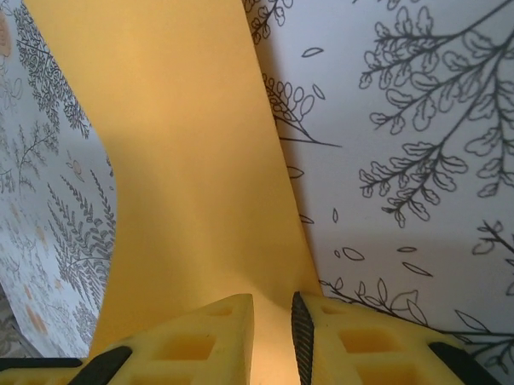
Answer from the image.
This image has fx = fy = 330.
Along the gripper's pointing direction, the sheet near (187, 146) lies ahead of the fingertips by 26 millimeters.
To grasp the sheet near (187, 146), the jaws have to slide left.
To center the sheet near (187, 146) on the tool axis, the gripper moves 27 millimeters to the left and 38 millimeters up.
